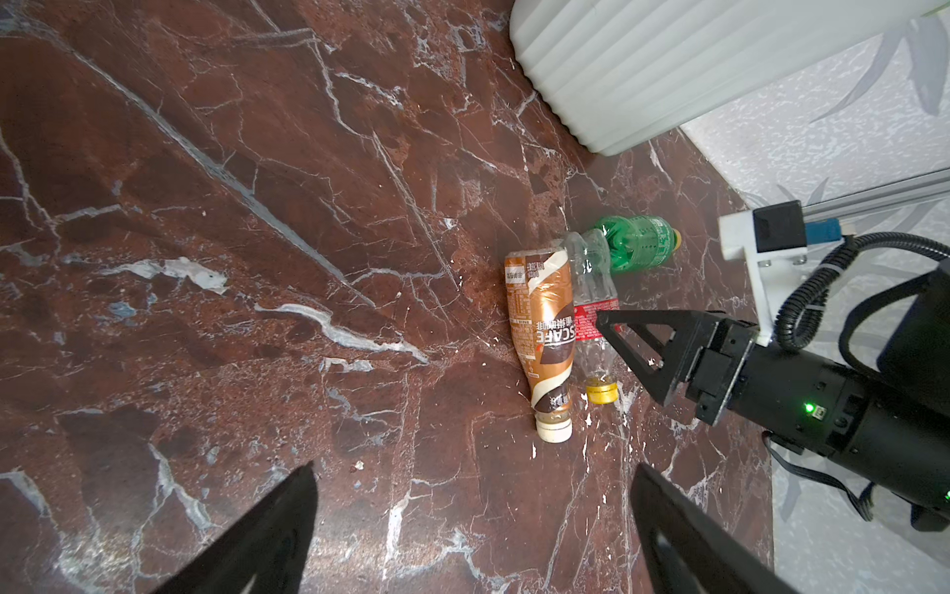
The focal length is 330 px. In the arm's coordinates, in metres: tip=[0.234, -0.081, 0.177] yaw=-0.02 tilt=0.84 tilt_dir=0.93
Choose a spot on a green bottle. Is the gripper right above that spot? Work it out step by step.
Green bottle: at (644, 240)
Where the gripper would land: (338, 413)
Gap right in the image ≈ 0.293 m
Gap up in the image ≈ 0.154 m
Image right, in the arm's axes = (cos(yaw), sin(yaw)) = (cos(-0.02), sin(-0.02)) = (1.000, -0.020)
Image up, in the arm's axes = (-sin(yaw), cos(yaw)) = (0.020, 1.000)
Move = gap right × image right + gap up × image up = 0.293 × (1.000, -0.020) + 0.154 × (0.020, 1.000) = (0.296, 0.148) m
Target = tip + move = (0.234, -0.081) + (0.296, 0.148) = (0.530, 0.067) m
Length of the move = √(0.296² + 0.148²) = 0.331 m
Lined up (within 0.02 m)? 0.331 ≥ 0.02, so no
